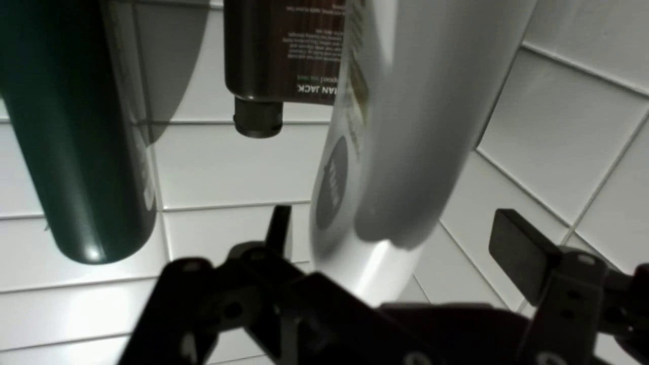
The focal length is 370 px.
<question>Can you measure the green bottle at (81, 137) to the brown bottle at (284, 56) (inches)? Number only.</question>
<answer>3.6</answer>
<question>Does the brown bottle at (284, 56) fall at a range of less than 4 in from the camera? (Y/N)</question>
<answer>N</answer>
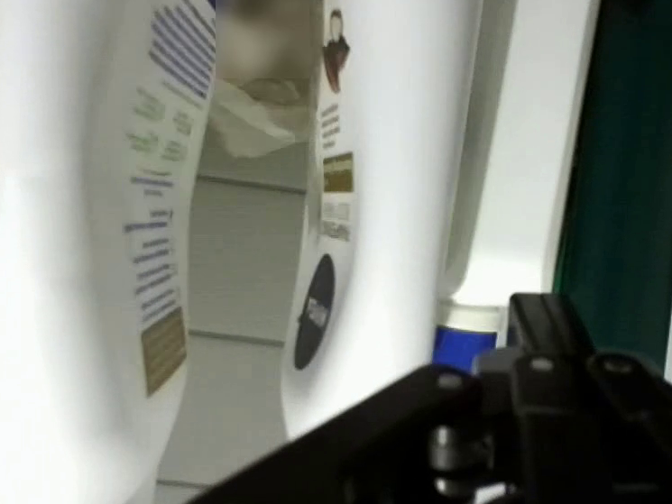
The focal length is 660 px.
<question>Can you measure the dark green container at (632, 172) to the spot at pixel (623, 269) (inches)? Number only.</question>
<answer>1.4</answer>
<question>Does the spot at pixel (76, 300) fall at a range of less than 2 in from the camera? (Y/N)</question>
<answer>N</answer>
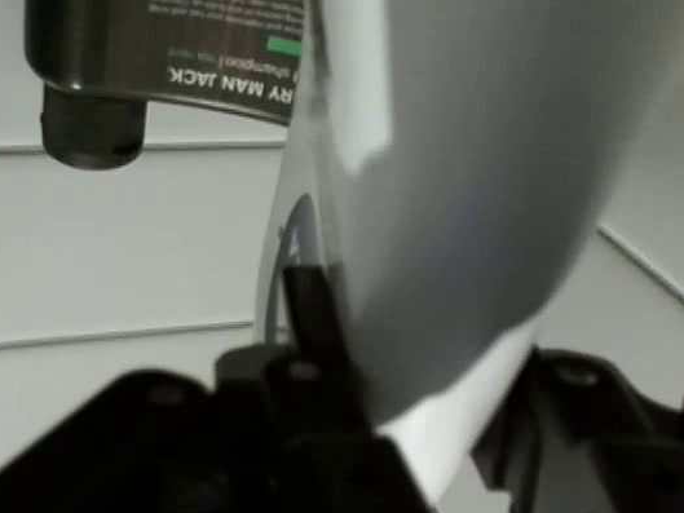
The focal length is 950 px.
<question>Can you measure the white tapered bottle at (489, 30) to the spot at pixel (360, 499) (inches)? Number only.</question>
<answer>2.6</answer>
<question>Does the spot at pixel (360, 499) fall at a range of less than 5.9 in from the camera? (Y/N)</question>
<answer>Y</answer>
